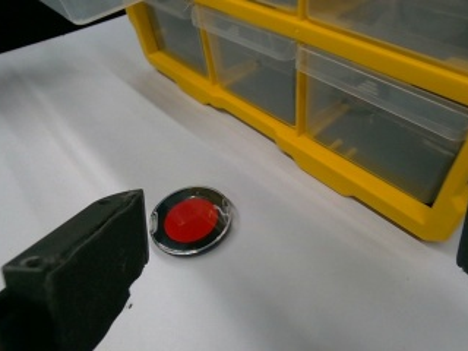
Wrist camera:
Question: To get to the red disc, must the yellow organizer at (x=385, y=100) move right or left in the picture?
Answer: left

Question: Does the yellow organizer at (x=385, y=100) need to move down or up in the image so that it reaches the red disc?
Answer: down

Question: Is the width of the red disc larger than 2 cm? (Y/N)
Answer: Y

